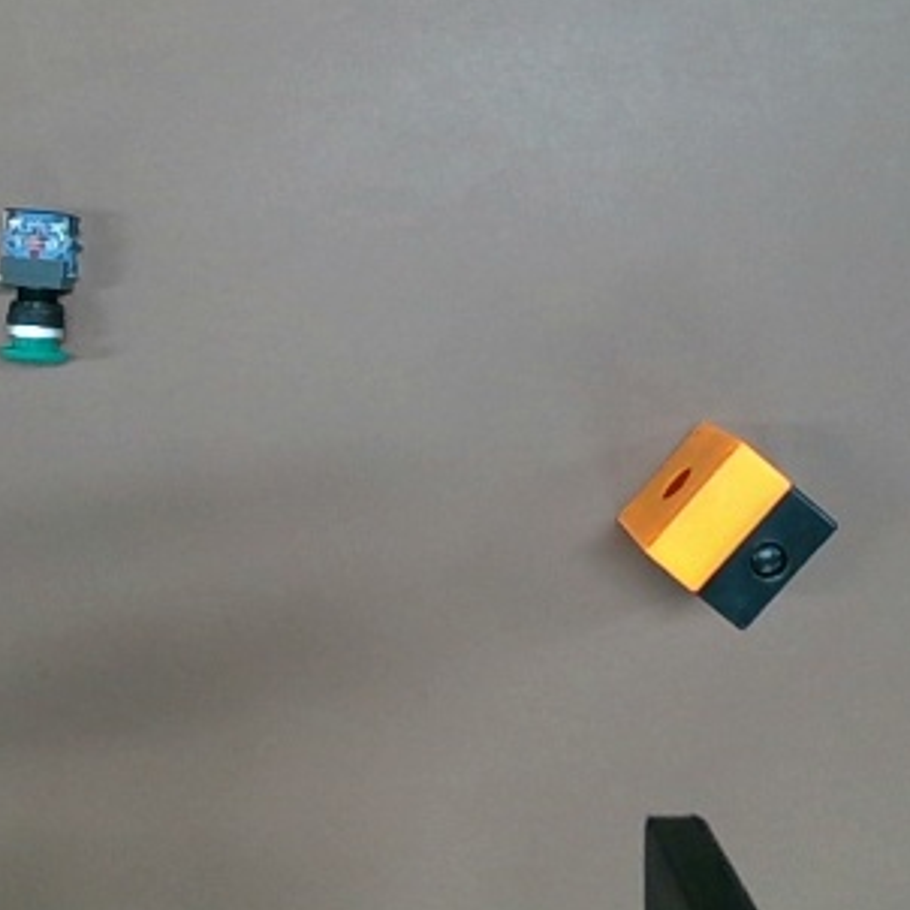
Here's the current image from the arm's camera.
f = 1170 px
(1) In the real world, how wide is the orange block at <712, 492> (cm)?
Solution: 7.2 cm
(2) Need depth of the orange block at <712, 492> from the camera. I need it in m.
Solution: 0.567 m
